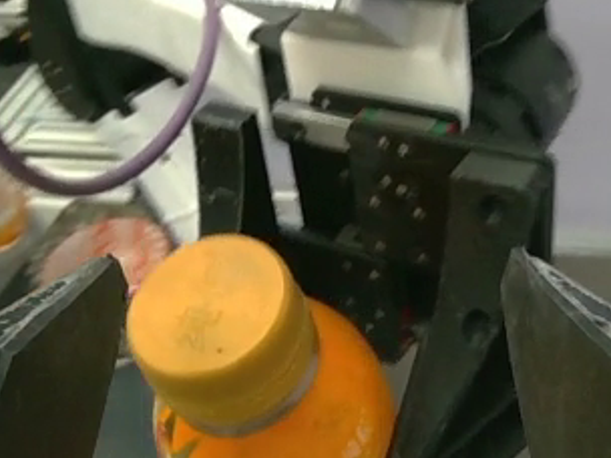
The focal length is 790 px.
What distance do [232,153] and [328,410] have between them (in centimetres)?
8.6

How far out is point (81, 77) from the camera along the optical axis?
0.511 meters

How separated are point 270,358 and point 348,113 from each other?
9.5cm

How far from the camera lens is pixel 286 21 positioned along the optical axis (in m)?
0.218

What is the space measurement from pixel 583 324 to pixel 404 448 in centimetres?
11.4

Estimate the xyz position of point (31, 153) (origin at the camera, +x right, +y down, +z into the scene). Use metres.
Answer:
(-0.359, -0.099, 1.038)

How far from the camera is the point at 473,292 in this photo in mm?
207

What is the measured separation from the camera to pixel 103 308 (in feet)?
0.452

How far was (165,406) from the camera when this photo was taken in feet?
0.661

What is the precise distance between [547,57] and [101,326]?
0.221 meters

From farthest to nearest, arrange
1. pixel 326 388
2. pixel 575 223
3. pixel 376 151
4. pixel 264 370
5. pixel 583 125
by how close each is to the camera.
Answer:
1. pixel 575 223
2. pixel 583 125
3. pixel 376 151
4. pixel 326 388
5. pixel 264 370

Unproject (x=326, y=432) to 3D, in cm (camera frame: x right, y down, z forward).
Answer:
(0.5, 4.8, 19.2)

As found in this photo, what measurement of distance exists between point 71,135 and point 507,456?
913 mm

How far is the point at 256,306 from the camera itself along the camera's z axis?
0.575 ft

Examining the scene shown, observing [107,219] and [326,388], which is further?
[107,219]

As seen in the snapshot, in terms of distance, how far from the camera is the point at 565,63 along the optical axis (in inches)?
11.98

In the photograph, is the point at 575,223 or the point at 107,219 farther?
the point at 575,223

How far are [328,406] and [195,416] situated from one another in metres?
0.032

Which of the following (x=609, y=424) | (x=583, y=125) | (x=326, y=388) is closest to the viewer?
(x=609, y=424)

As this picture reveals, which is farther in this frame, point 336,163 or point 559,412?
point 336,163

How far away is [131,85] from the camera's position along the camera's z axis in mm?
533

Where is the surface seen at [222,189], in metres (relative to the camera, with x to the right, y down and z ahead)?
(-0.026, -0.012, 0.247)

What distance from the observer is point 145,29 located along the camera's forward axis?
440mm
